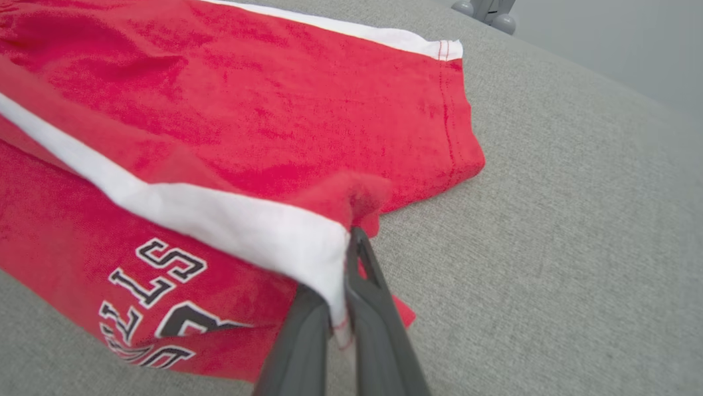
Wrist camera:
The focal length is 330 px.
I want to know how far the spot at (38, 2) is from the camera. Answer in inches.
7.7
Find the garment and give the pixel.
(212, 90)
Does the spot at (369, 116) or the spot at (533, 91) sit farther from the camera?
spot at (533, 91)
